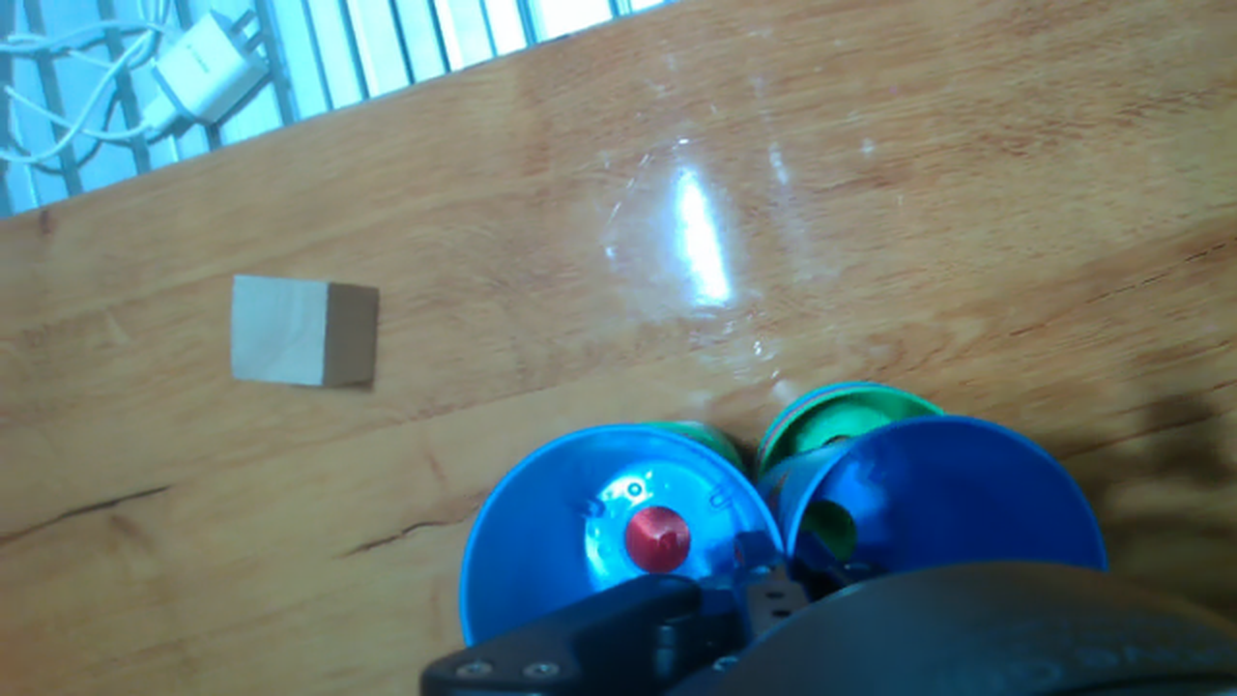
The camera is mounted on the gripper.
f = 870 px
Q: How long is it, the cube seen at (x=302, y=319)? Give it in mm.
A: 67 mm
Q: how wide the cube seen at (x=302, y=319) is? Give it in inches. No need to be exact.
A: 2 in
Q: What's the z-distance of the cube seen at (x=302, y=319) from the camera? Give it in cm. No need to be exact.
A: 41 cm
